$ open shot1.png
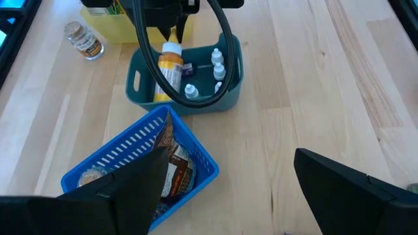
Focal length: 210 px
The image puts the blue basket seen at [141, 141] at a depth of eleven inches.
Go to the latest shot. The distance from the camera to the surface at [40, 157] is thirteen inches.
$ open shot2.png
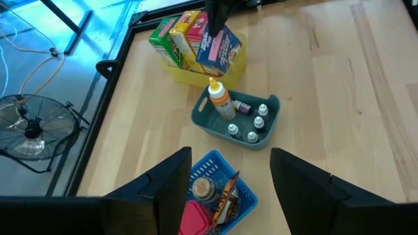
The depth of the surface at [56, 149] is sixty-five inches.
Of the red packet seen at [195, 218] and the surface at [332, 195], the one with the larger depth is the red packet seen at [195, 218].
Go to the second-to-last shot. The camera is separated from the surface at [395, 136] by ten inches.
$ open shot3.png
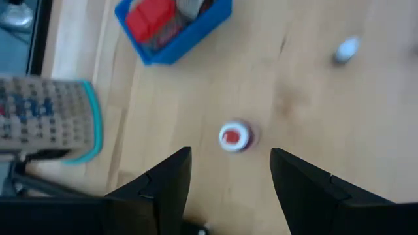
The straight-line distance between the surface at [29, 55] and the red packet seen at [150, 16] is fourteen inches.
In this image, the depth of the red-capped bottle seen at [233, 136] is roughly eight inches.
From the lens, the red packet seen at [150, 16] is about ten inches away.
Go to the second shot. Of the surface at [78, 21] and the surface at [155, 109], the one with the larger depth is the surface at [78, 21].
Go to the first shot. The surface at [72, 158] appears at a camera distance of thirteen inches.
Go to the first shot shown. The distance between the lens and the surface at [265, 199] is ten inches.
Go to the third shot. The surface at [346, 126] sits ten inches from the camera.
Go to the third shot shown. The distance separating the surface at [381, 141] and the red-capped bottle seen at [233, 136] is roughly seven inches.
